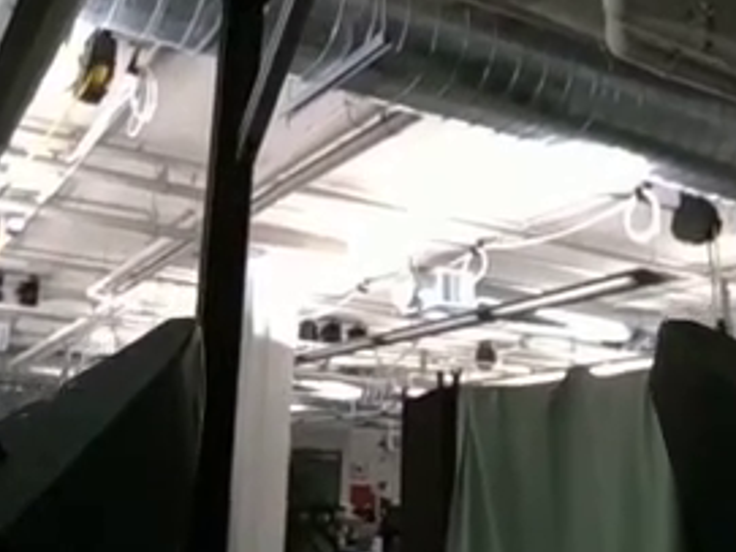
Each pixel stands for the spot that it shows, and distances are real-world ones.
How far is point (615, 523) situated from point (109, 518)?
2582mm

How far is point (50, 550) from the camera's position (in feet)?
0.211

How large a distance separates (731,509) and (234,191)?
2.285 ft

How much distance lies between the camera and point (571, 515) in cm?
260.6

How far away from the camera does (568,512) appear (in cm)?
262.1

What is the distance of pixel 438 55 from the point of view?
8.987 ft

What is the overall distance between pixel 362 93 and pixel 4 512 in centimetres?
283.0

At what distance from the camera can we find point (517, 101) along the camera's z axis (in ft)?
9.597

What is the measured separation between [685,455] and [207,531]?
692 millimetres

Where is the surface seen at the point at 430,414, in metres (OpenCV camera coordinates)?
(0.223, 0.492, 3.195)

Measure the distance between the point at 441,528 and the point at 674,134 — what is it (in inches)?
64.00

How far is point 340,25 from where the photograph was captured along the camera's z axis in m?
2.606

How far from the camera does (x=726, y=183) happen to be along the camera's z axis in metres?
3.401

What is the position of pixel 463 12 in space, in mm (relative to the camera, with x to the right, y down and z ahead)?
(305, -845, 2770)

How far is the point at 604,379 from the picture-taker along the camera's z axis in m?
2.688

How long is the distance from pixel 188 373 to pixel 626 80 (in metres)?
3.181

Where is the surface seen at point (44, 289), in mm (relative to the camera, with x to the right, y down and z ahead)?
(-2022, 81, 5520)

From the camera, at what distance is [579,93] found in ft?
9.781
